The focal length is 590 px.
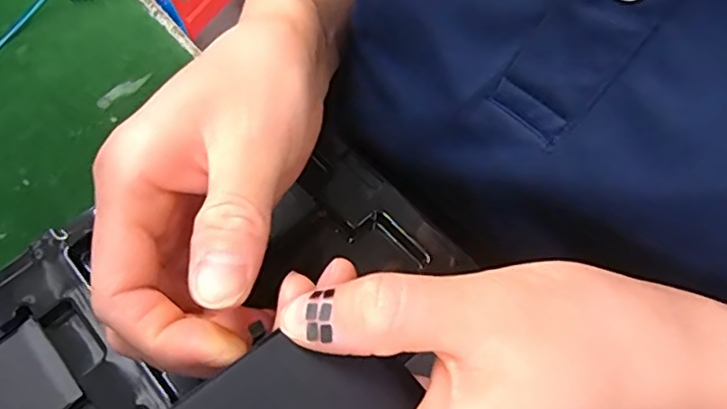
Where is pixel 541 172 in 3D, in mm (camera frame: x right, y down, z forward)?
(58, -11, 206)

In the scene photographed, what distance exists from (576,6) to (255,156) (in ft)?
0.344

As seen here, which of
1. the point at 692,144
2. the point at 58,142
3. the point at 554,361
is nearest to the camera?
the point at 554,361

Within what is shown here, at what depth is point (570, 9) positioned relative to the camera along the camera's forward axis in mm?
185

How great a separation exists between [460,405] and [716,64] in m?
0.115

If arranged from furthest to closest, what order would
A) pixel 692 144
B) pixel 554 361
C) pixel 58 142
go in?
1. pixel 58 142
2. pixel 692 144
3. pixel 554 361

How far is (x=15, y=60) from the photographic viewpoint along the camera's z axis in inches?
15.55

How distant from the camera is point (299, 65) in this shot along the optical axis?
19.8 centimetres

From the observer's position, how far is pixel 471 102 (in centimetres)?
21.4

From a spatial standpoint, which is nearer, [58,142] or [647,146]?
[647,146]

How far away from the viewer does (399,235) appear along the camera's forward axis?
26.5cm

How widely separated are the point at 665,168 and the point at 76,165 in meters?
0.326

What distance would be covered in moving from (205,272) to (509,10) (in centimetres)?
12.6

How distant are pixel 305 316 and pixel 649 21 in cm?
12.6

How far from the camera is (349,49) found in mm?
246

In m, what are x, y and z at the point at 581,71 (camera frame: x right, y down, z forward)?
(0.066, -0.041, 0.190)

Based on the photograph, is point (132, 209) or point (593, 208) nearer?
point (132, 209)

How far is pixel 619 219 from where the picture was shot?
0.198 m

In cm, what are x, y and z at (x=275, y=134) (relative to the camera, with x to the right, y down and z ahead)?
(-2.8, -2.2, 18.1)

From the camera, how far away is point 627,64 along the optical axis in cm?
18.3

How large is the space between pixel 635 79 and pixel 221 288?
0.440ft

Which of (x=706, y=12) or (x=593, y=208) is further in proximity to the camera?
(x=593, y=208)

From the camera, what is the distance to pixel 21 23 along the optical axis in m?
0.408
